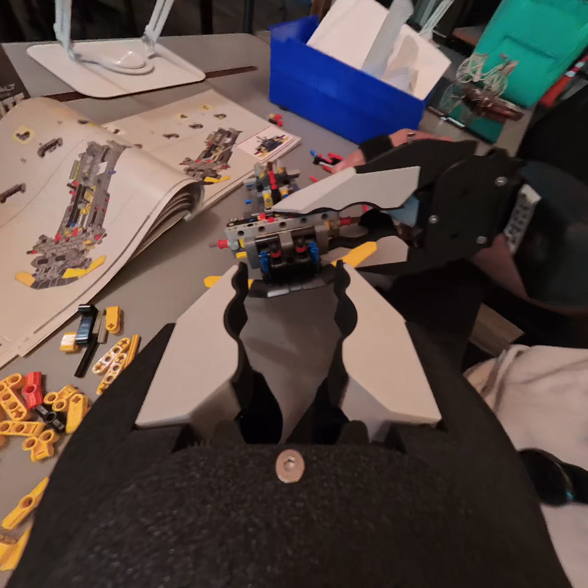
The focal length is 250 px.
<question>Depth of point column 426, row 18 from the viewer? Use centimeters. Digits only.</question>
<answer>485.3</answer>
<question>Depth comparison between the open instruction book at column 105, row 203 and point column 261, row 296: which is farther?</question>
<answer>open instruction book at column 105, row 203</answer>
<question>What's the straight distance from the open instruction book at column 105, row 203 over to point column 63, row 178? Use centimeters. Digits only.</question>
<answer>5.0</answer>
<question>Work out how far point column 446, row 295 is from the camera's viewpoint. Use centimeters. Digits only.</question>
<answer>29.0</answer>
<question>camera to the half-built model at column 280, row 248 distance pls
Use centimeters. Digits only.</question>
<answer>15.1</answer>
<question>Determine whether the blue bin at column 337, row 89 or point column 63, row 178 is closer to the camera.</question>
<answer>point column 63, row 178</answer>
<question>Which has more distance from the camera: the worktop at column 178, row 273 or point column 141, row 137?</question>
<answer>point column 141, row 137</answer>
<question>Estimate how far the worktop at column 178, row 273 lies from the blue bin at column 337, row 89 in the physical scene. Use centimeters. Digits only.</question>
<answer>41.8</answer>
